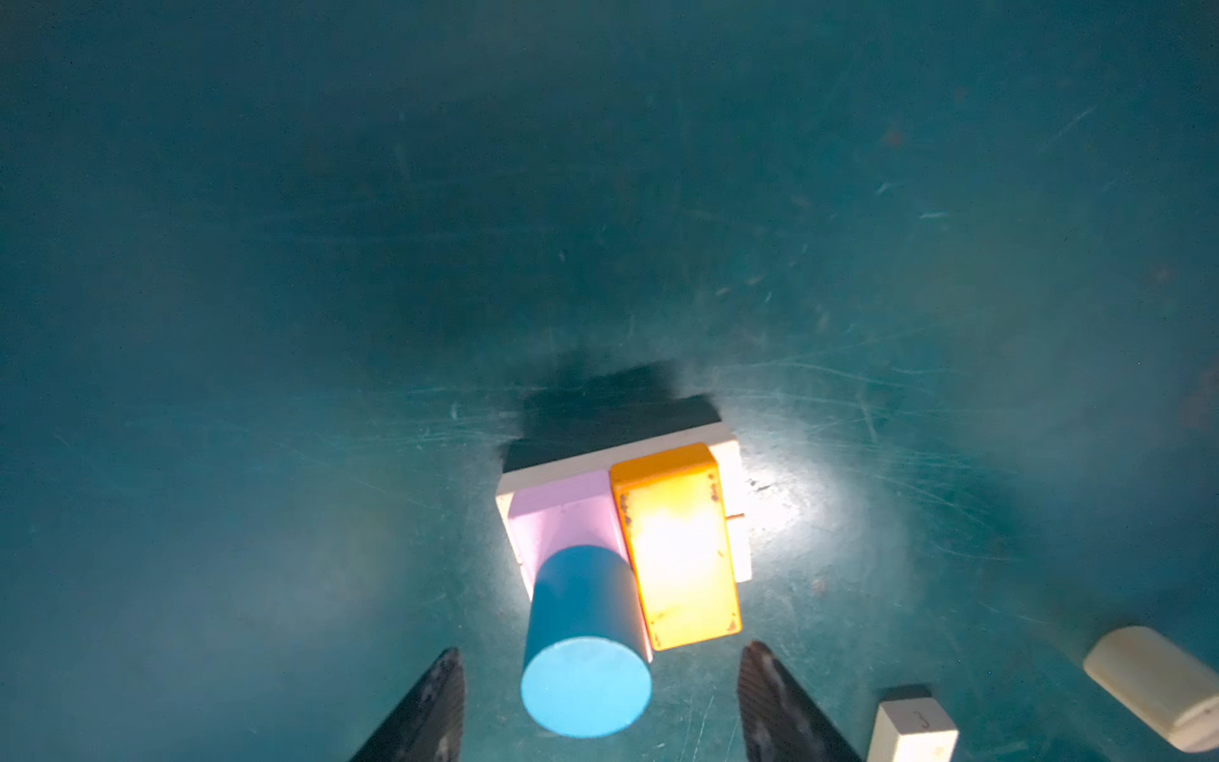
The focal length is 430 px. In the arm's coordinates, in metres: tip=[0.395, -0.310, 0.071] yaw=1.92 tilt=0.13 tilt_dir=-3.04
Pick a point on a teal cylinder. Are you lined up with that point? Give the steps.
Teal cylinder: at (586, 681)
Where the gripper would land: (598, 654)
Offset right in the picture ≈ -0.003 m
Offset up in the picture ≈ -0.008 m
Picture right, in the arm's axes = (cos(yaw), sin(yaw)) = (cos(1.92), sin(1.92)) = (-0.342, 0.940)
Picture up, in the arm's axes = (-sin(yaw), cos(yaw)) = (-0.940, -0.342)
Move = offset right × picture right + offset up × picture up = -0.003 × (-0.342, 0.940) + (-0.008) × (-0.940, -0.342) = (0.009, 0.000) m
Goal = tip + move = (0.395, -0.310) + (0.009, 0.000) = (0.404, -0.310) m
Length of the move = √(0.009² + 0.000²) = 0.009 m
Lined up (within 0.02 m)? 0.009 < 0.02, so yes
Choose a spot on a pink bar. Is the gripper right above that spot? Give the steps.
Pink bar: at (560, 514)
Where the gripper would land: (598, 654)
Offset right in the picture ≈ -0.009 m
Offset up in the picture ≈ 0.013 m
Picture right, in the arm's axes = (cos(yaw), sin(yaw)) = (cos(1.92), sin(1.92)) = (-0.342, 0.940)
Picture up, in the arm's axes = (-sin(yaw), cos(yaw)) = (-0.940, -0.342)
Move = offset right × picture right + offset up × picture up = -0.009 × (-0.342, 0.940) + 0.013 × (-0.940, -0.342) = (-0.009, -0.013) m
Goal = tip + move = (0.395, -0.310) + (-0.009, -0.013) = (0.386, -0.323) m
Length of the move = √((-0.009)² + (-0.013)²) = 0.016 m
Lined up (within 0.02 m)? 0.016 < 0.02, so yes
